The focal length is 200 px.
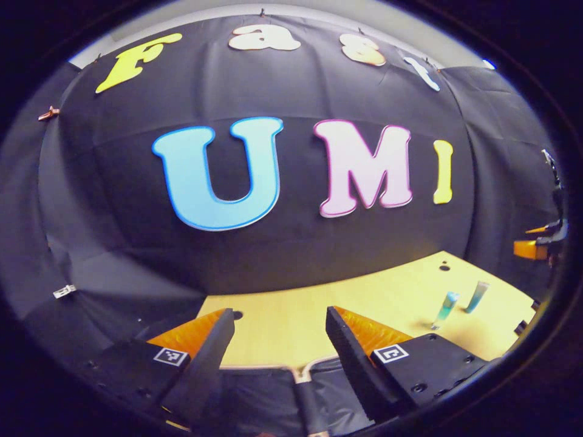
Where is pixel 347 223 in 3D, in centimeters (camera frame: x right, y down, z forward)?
(16.6, 1.5, 56.1)

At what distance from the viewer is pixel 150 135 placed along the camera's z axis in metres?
0.365

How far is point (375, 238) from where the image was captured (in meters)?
0.604

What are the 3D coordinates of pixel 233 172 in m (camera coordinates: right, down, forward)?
(-0.140, -0.130, 0.447)

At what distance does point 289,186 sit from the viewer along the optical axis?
1.609 ft

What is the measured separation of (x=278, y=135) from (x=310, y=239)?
337 millimetres

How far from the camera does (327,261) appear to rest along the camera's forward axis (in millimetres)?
607

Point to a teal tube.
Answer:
(446,308)

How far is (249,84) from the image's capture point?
395mm

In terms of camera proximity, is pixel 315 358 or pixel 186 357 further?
pixel 315 358

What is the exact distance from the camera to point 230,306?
1.906 feet

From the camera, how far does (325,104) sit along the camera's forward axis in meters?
0.445

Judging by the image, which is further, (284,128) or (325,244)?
(325,244)

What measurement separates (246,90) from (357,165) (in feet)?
1.256

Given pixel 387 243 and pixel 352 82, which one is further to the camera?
pixel 387 243

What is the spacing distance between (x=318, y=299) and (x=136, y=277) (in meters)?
0.626

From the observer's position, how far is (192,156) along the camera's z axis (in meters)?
0.408

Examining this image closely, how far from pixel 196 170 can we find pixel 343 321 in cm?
46.1

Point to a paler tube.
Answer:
(477,297)
